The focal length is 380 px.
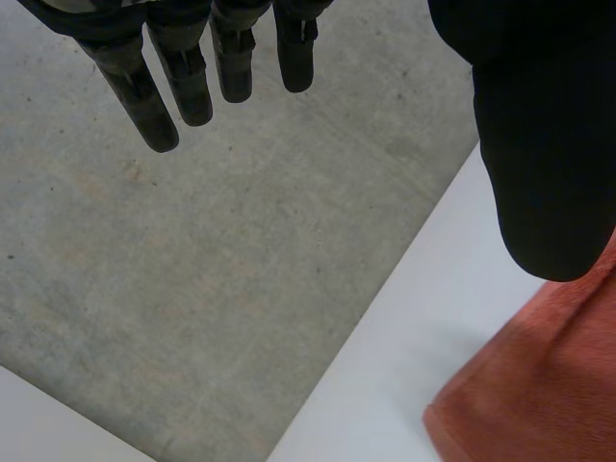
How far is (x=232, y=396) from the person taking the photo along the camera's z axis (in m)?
0.564

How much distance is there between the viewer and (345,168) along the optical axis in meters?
0.599

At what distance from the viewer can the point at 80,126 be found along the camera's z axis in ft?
1.768

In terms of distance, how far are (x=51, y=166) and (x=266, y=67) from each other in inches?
13.53

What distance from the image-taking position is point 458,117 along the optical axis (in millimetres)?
632

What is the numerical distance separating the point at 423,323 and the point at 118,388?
0.436 m

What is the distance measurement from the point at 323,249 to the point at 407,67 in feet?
1.086

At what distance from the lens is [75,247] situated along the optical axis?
534 millimetres

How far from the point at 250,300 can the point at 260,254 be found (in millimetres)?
71

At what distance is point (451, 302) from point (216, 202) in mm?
355

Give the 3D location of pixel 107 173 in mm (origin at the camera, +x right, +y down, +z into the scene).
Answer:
(-292, -88, 543)

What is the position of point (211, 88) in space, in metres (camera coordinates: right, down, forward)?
(-0.148, -0.221, 0.569)

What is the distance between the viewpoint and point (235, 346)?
567mm

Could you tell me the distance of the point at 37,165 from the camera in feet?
1.736

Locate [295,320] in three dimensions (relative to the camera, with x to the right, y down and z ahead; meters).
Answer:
(-0.020, 0.134, 0.581)

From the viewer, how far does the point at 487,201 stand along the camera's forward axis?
1.592 ft

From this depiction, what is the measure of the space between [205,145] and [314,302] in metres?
0.290

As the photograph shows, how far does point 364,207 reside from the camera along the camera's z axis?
0.603 meters
